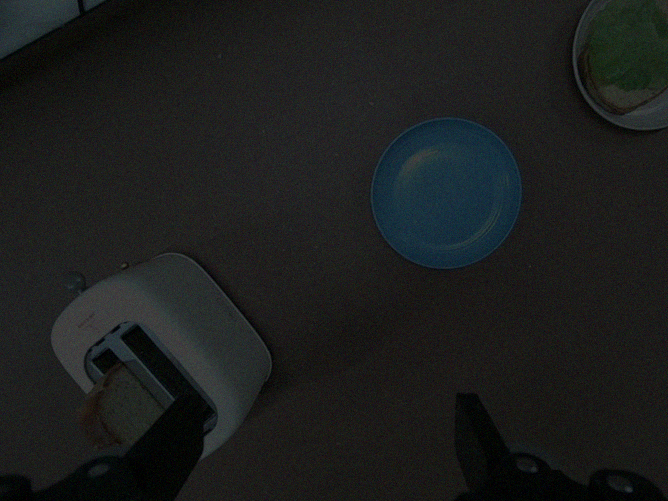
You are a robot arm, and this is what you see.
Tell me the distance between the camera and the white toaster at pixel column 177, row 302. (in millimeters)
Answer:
479 millimetres
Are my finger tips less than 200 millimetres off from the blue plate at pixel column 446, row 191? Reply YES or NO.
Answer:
NO
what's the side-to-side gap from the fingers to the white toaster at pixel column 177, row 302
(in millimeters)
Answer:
left by 192 millimetres
